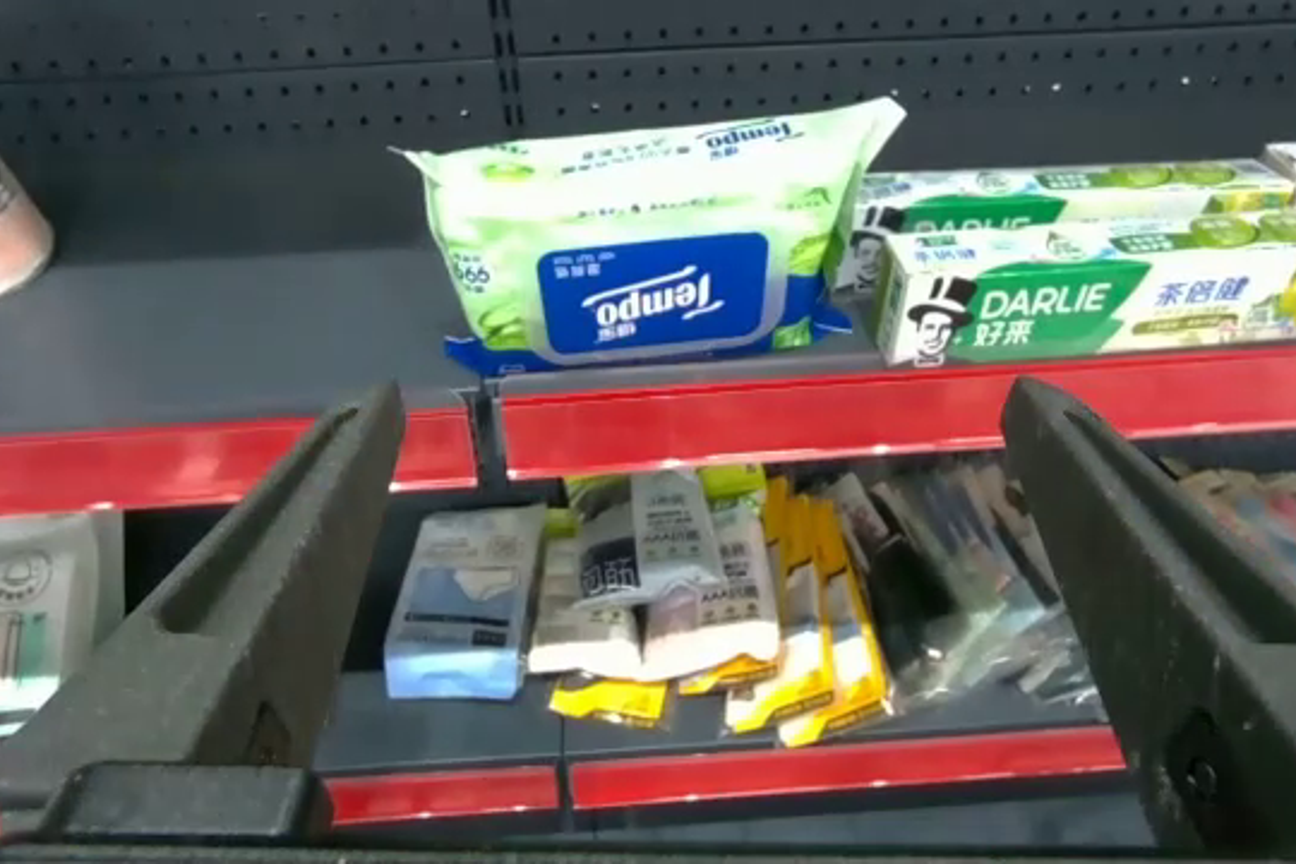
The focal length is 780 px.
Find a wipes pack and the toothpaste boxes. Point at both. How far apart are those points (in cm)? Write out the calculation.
Wipes pack: at (642, 241), depth ≈ 32.6 cm
Toothpaste boxes: at (1122, 274), depth ≈ 34.8 cm
Gap across the image ≈ 21.6 cm
Depth gap = 34.8 − 32.6 = 2.2 cm
Distance = √(gap across the image² + depth gap²) = √(21.6² + 2.2²) = 21.7 cm
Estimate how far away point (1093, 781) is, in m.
0.896
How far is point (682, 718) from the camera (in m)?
0.745
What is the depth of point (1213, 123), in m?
0.560
